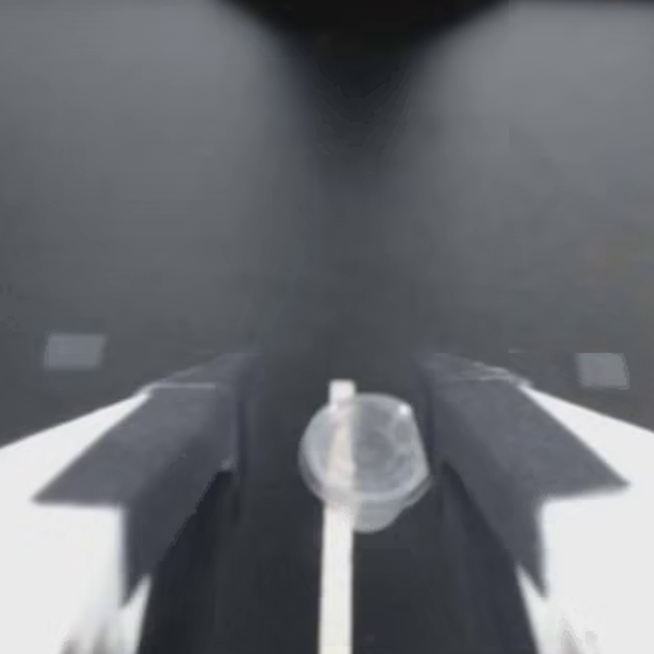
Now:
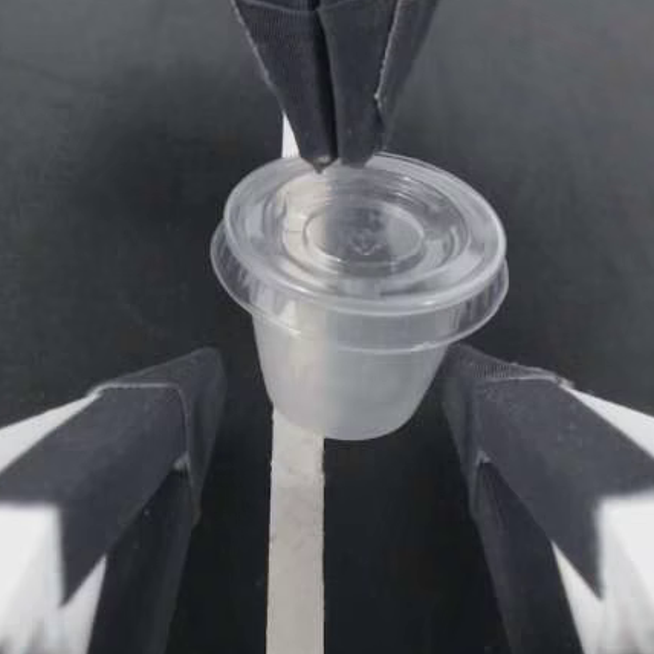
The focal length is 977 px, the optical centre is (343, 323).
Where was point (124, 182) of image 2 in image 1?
[252, 421]
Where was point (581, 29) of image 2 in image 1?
[485, 352]
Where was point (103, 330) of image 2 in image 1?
[241, 491]
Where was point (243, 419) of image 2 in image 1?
[311, 534]
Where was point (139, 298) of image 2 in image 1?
[260, 476]
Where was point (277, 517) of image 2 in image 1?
[327, 579]
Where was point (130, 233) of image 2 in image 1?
[255, 445]
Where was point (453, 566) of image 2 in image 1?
[413, 604]
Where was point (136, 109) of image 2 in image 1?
[257, 385]
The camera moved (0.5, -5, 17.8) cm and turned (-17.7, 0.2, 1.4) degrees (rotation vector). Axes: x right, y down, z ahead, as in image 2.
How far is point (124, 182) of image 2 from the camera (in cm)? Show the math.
Match in image 1: (252, 421)
Lens distortion: small
Without the rotation = (252, 421) rotated by (17.7, -0.2, -1.4) degrees = (246, 118)
Parallax in x = 246 - 124 = 122 px
Pixels from centre = 246 - 343 = -97 px
Depth = (focal length * move right - pixels from centre * move ahead) / parallax = (977 * 0.5 - (-97) * 17.8) / 122 = (488.5 - (-1726.6)) / 122 = 2215.1 / 122 = 18.2 cm
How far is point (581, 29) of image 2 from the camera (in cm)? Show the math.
Match in image 1: (485, 352)
Lens distortion: small
Without the rotation = (485, 352) rotated by (17.7, -0.2, -1.4) degrees = (484, 39)
Parallax in x = 484 - 581 = -97 px
Pixels from centre = 484 - 343 = 141 px
Depth = (focal length * move right - pixels from centre * move ahead) / parallax = (977 * 0.5 - 141 * 17.8) / (-97) = (488.5 - 2509.8) / (-97) = -2021.3 / (-97) = 20.8 cm
